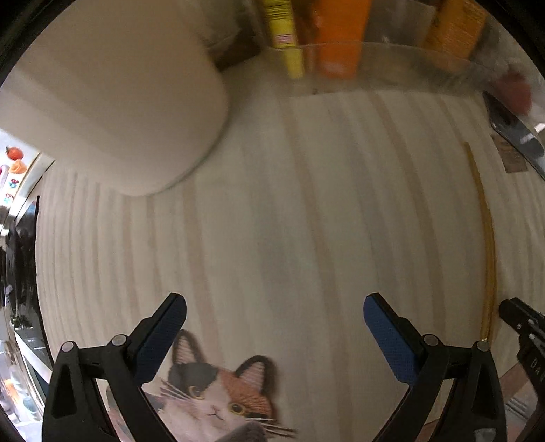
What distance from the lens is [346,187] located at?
18.4cm

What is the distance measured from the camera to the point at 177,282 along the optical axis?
185 millimetres

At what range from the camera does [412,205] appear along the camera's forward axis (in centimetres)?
17.1

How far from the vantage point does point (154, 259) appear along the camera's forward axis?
0.195 metres

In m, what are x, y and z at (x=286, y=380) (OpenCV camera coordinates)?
(0.011, 0.139, 0.149)

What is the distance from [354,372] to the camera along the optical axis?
0.141 m

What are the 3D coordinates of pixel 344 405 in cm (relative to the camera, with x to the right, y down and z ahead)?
(6.5, 16.9, 13.4)

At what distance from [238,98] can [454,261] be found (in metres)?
0.294

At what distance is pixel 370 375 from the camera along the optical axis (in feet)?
0.450

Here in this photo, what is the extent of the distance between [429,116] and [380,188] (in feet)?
0.417

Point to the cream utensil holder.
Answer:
[111, 96]

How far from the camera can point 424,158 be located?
0.576 feet

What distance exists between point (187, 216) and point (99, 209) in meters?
0.158

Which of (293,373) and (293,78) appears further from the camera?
(293,78)

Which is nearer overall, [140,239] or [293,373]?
[293,373]

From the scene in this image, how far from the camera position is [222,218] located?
0.193 metres

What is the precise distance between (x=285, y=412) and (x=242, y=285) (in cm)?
13.6

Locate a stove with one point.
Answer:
(17, 260)
